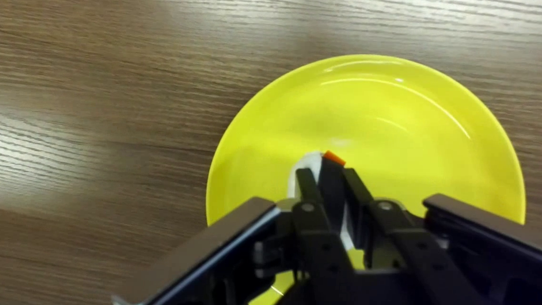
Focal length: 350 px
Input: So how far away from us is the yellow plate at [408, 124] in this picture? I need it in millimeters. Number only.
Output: 215
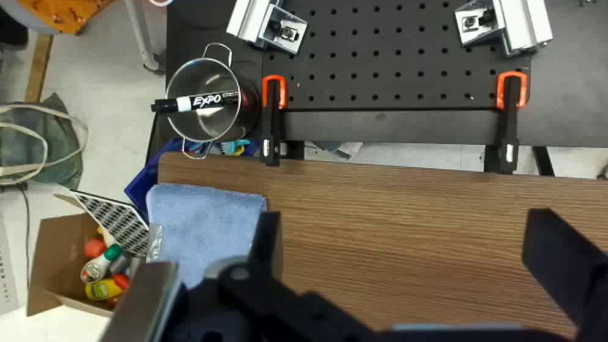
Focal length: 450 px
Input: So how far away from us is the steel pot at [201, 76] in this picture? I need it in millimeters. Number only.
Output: 568
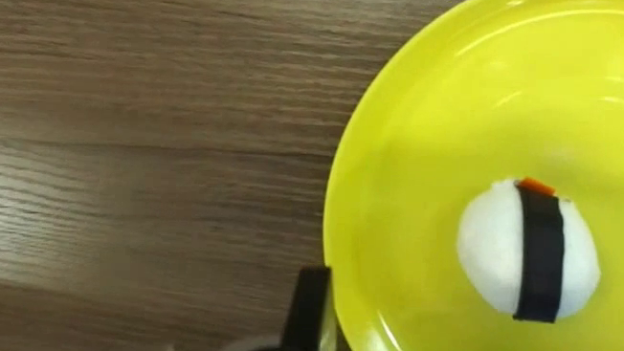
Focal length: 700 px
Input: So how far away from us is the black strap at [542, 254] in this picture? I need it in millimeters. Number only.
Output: 223
